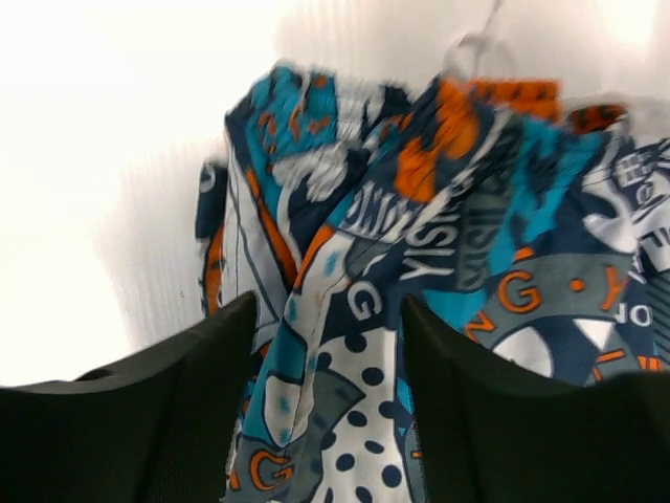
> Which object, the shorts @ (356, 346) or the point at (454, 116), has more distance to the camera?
The shorts @ (356, 346).
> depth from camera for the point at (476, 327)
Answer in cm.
About 19.5 cm.
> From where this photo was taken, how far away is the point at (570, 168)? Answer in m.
About 0.164 m.
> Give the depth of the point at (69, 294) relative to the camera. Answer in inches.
About 7.4 in.
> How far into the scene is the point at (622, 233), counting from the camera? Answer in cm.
About 17.9 cm.
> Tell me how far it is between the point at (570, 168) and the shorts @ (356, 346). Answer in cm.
About 11.5 cm.
